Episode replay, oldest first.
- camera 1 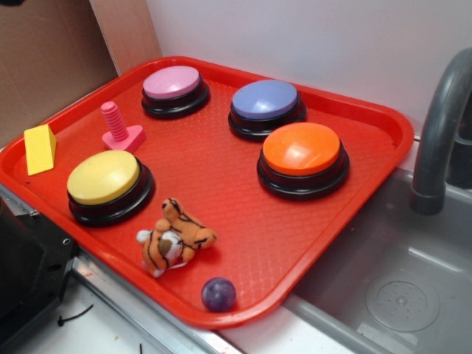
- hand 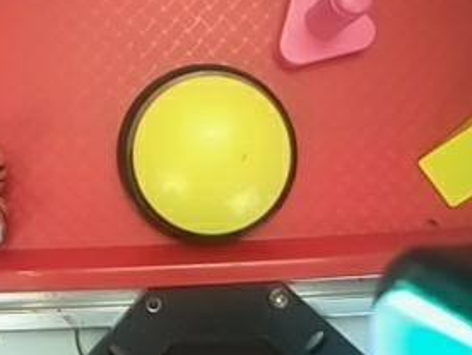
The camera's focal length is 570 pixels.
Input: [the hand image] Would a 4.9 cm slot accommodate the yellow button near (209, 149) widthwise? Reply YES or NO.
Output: NO
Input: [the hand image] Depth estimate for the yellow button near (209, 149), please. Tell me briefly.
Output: From where the picture was taken, the yellow button near (209, 149) is about 25 cm away.
